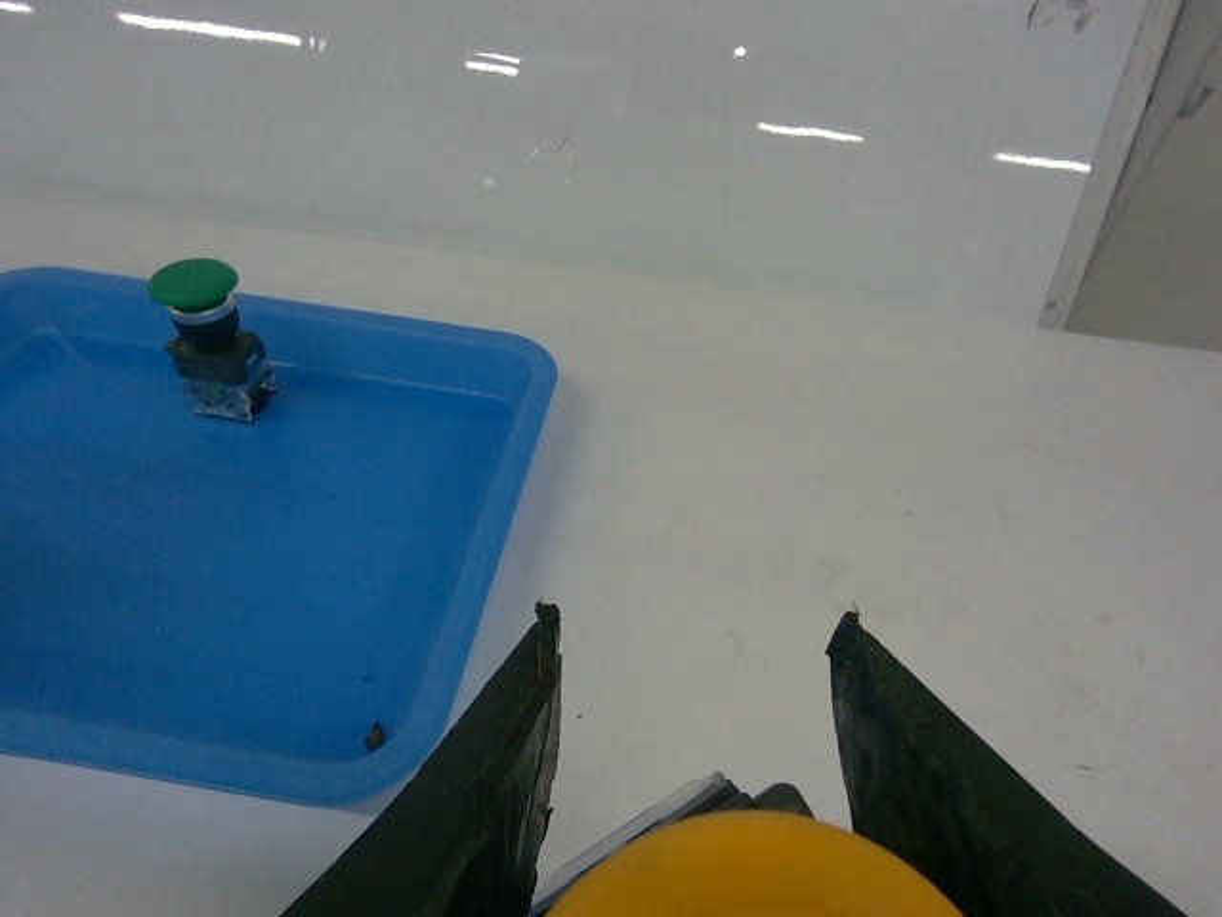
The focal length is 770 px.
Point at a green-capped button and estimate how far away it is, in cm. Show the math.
Pixel: (193, 285)
Edges: (149, 285), (235, 285)
Size in pixels = 235 - 149 = 86 px
Actual size ≈ 3.8 cm
Depth = focal length · actual size / size in pixels = 770 · 3.8 / 86 = 34.0 cm
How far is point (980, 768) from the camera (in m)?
0.073
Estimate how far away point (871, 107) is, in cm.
50.7
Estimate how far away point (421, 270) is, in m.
0.525
